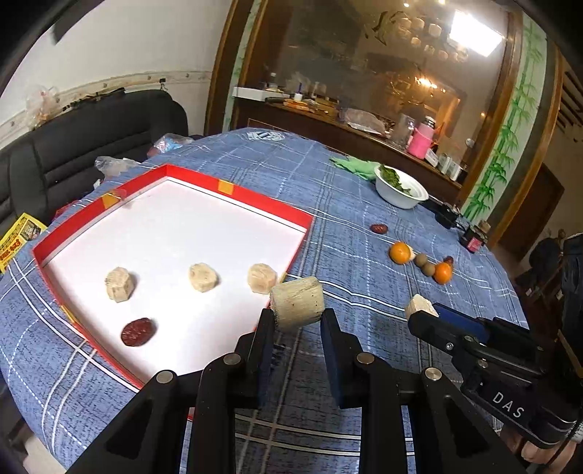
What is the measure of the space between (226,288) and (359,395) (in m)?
0.164

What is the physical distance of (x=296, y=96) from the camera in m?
0.905

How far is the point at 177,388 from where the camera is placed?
0.206 feet

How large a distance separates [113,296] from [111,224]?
5.03 inches

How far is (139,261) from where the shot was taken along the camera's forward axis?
19.3cm

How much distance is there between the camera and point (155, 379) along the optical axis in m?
0.062

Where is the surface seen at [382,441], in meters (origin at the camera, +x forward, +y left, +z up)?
(0.041, -0.024, -0.048)

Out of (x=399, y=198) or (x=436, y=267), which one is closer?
(x=436, y=267)

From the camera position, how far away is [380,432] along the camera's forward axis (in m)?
0.044

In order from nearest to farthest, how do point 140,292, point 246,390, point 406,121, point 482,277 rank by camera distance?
point 246,390, point 140,292, point 482,277, point 406,121

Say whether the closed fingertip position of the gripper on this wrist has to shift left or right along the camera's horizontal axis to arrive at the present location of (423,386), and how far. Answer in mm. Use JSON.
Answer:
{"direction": "right", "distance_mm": 46}

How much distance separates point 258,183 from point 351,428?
369mm

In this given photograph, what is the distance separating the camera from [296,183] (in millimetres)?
380

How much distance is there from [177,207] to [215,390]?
27.5cm

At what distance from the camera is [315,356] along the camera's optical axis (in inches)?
7.08

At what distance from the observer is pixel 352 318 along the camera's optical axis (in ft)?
0.722

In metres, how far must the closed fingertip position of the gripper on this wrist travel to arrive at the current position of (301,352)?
0.067

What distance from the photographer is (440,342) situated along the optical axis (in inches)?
4.50

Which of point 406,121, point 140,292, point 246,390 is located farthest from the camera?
point 406,121

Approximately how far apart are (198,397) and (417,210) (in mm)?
606

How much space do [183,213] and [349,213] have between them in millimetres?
272

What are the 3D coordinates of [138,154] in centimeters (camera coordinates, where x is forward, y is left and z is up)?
(84.3, 77.6, 52.7)

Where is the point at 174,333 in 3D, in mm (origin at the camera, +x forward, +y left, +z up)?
(156, 95, -60)

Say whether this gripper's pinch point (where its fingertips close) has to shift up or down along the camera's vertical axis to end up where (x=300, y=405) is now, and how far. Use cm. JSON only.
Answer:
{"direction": "down", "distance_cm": 7.6}

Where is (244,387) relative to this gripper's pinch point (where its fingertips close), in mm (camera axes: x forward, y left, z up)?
(-62, 17, -11)

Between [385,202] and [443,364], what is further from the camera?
[385,202]

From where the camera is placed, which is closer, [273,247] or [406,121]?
[273,247]
